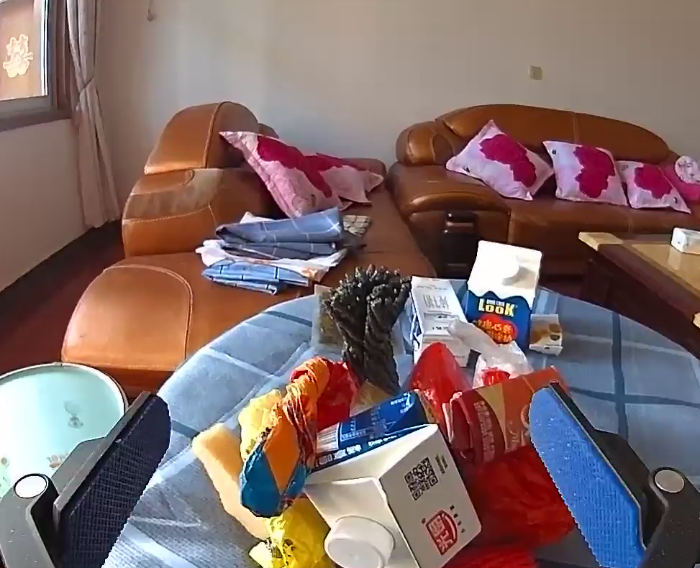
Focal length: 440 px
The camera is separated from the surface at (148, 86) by 2.3 m.
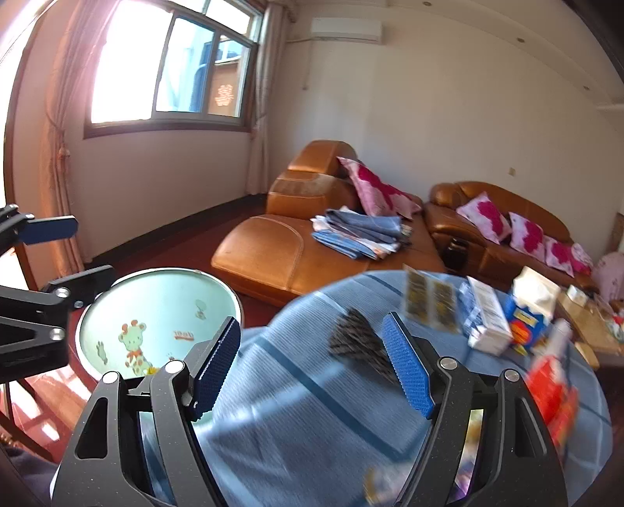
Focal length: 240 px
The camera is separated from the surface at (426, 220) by 1.8 m.
